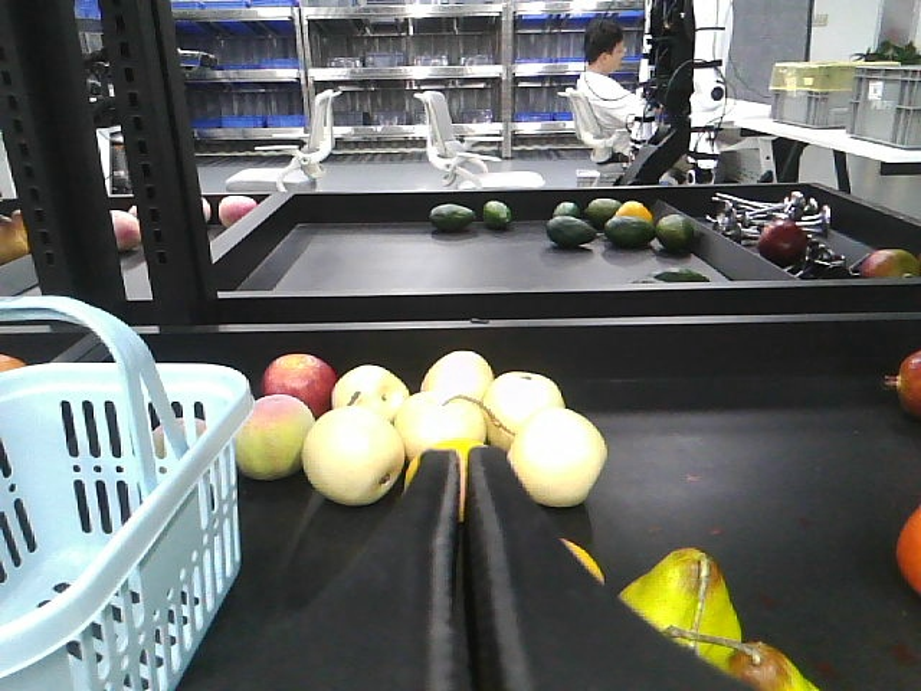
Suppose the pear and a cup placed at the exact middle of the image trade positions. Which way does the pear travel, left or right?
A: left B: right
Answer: A
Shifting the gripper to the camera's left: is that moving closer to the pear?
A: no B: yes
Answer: A
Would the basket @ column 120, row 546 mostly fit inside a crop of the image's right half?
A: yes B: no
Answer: B
